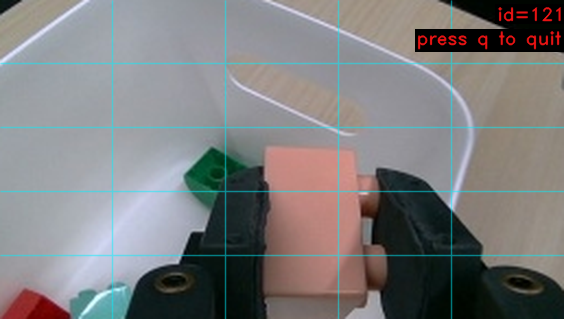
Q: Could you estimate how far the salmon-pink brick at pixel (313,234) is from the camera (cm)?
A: I'd say 9.7 centimeters.
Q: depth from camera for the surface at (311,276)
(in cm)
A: I'd estimate 9.2 centimeters.
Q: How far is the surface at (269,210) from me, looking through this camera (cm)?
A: 9.8 centimeters.
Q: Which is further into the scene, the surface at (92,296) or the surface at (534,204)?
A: I think the surface at (534,204).
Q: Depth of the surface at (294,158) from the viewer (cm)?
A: 11.5 centimeters.
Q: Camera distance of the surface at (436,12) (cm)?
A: Depth: 48.3 centimeters.
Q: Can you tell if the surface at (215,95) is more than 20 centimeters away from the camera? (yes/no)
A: yes
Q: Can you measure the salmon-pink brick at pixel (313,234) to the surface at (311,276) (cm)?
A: Straight line: 0.9 centimeters.
